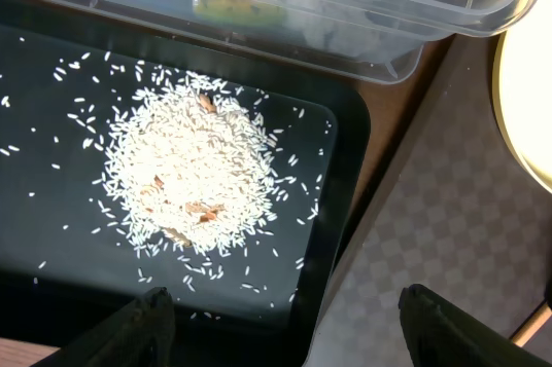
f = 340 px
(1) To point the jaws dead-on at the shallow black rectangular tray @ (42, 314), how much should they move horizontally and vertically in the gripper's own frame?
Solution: Left 0.160 meters / down 0.100 meters.
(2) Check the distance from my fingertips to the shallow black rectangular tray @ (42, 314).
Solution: Approx. 0.208 meters.
